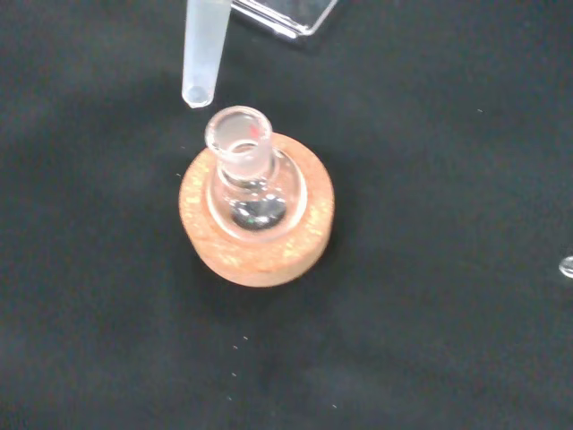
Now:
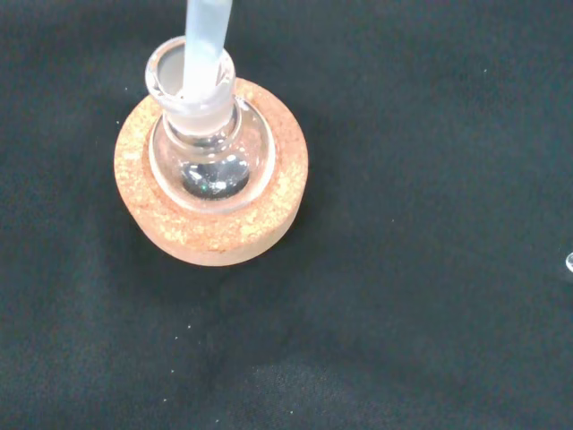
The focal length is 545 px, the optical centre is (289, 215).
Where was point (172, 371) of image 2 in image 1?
[233, 374]
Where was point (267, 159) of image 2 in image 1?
[299, 196]
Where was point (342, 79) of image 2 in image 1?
[358, 127]
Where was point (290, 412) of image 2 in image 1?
[333, 406]
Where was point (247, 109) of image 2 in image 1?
[281, 157]
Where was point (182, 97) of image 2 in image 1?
[232, 150]
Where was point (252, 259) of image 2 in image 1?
[293, 279]
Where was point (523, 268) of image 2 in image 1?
[524, 276]
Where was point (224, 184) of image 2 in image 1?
[266, 218]
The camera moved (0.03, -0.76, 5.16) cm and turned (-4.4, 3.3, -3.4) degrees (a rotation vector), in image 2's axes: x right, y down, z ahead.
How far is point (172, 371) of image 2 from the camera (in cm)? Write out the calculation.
In image 1: (233, 374)
Lens distortion: small
Corrected for the turn = (233, 374) rotated by (4.4, -3.3, 3.4) degrees = (194, 326)
Parallax in y = 326 - 371 = -45 px
Pixels from centre = 326 - 215 = 111 px
Depth = (focal length · move down - pixels from centre · move ahead) / parallax = (545 · (-0.76) - 111 · 5.16) / (-45) = (-414.2 - 572.76) / (-45) = -986.96 / (-45) = 21.9 cm
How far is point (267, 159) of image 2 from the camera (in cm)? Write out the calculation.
In image 1: (299, 196)
Lens distortion: small
Corrected for the turn = (299, 196) rotated by (4.4, -3.3, 3.4) degrees = (270, 154)
Parallax in y = 154 - 159 = -5 px, too small to triangulate
Estimated depth ≈ 22.2 cm
